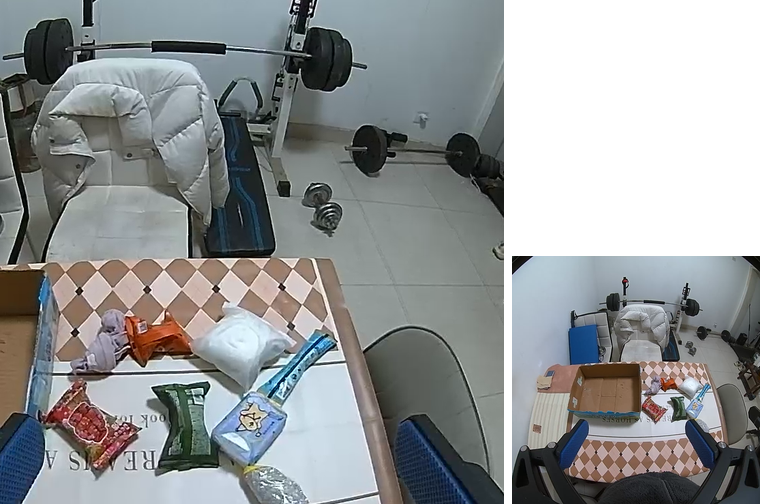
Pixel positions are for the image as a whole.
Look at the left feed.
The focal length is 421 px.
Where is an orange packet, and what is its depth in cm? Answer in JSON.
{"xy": [158, 338], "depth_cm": 61.0}
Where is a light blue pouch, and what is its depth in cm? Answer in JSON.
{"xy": [250, 424], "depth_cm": 55.5}
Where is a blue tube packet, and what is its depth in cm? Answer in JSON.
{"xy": [301, 365], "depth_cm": 61.8}
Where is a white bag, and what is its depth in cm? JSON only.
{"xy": [240, 345], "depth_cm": 60.3}
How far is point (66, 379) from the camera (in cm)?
59.1
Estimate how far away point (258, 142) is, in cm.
226.2
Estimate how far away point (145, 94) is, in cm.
111.1
